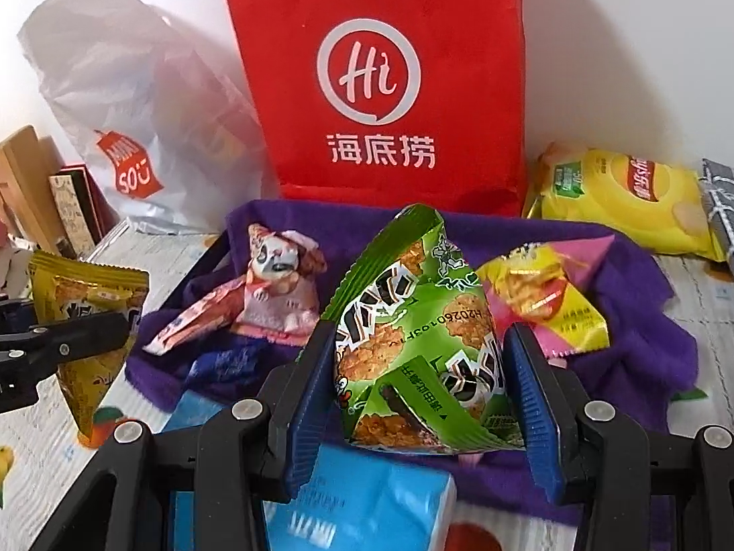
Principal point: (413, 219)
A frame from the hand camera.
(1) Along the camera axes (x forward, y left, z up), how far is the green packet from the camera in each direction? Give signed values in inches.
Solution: [3.7, 0.1, -1.2]
